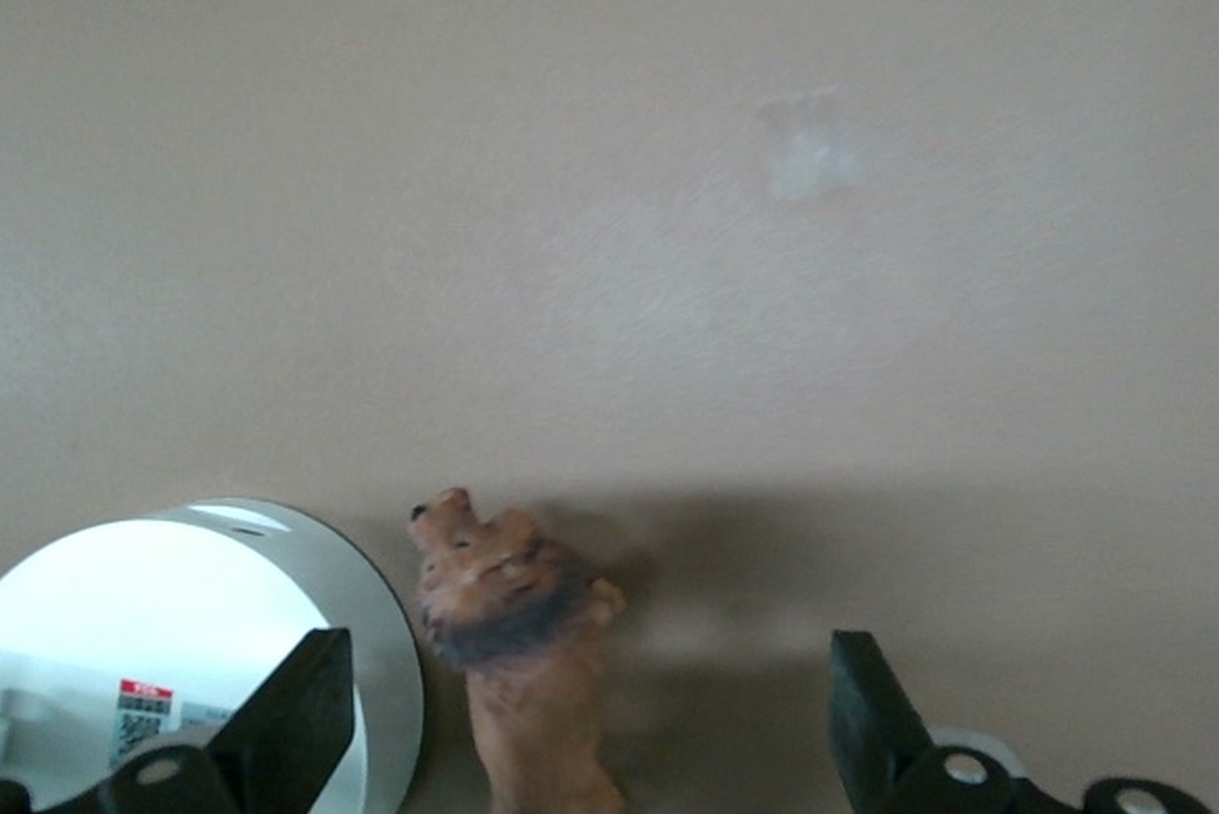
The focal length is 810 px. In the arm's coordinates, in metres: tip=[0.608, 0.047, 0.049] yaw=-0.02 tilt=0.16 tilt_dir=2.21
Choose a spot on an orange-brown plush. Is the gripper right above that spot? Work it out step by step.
Orange-brown plush: at (515, 609)
Going straight down, the gripper lands at: (608, 617)
Error right in the picture ~ -0.015 m
Error up in the picture ~ 0.008 m
Picture right, in the arm's axes = (cos(yaw), sin(yaw)) = (cos(-0.02), sin(-0.02)) = (1.000, -0.020)
Picture up, in the arm's axes = (-sin(yaw), cos(yaw)) = (0.020, 1.000)
Move = error right * picture right + error up * picture up = -0.015 * (1.000, -0.020) + 0.008 * (0.020, 1.000) = (-0.015, 0.008) m
Target = tip + move = (0.608, 0.047) + (-0.015, 0.008) = (0.593, 0.055) m
Length of the move = sqrt((-0.015)**2 + 0.008**2) = 0.017 m
Lined up (within 0.02 m)? 0.017 < 0.02, so yes
